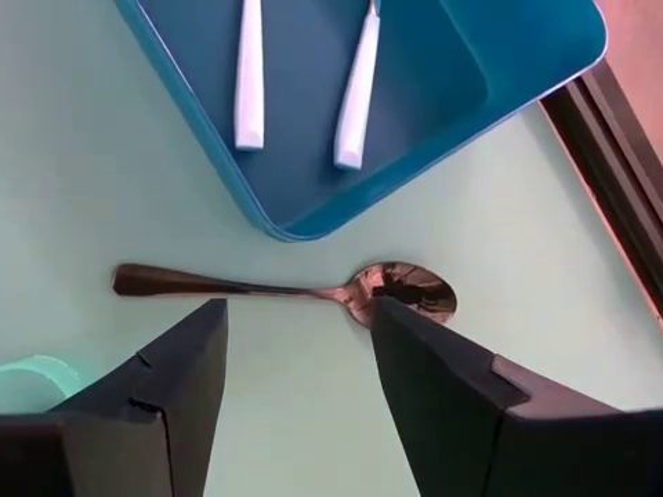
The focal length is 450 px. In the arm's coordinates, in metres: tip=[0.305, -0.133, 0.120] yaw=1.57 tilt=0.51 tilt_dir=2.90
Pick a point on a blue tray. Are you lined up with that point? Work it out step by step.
Blue tray: at (409, 124)
Spot straight below the gripper: (258, 316)
Gap right in the picture ≈ 0.085 m
Gap up in the picture ≈ 0.107 m
Picture right, in the arm's axes = (cos(yaw), sin(yaw)) = (cos(1.57), sin(1.57)) = (0.001, 1.000)
Picture up, in the arm's axes = (-sin(yaw), cos(yaw)) = (-1.000, 0.001)
Move = gap right × picture right + gap up × picture up = 0.085 × (0.001, 1.000) + 0.107 × (-1.000, 0.001) = (-0.107, 0.085) m
New position = tip + move = (0.305, -0.133) + (-0.107, 0.085) = (0.198, -0.048) m
Length of the move = √((-0.107)² + 0.085²) = 0.137 m
Lined up (within 0.02 m)? 0.137 ≥ 0.02, so no
